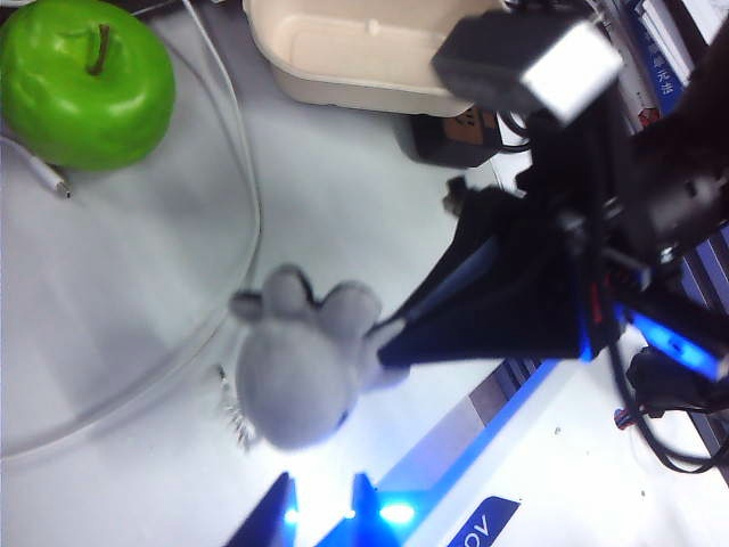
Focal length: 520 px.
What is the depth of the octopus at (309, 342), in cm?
21.0
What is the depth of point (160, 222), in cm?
30.5
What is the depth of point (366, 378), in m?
0.209
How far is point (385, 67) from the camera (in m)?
0.415
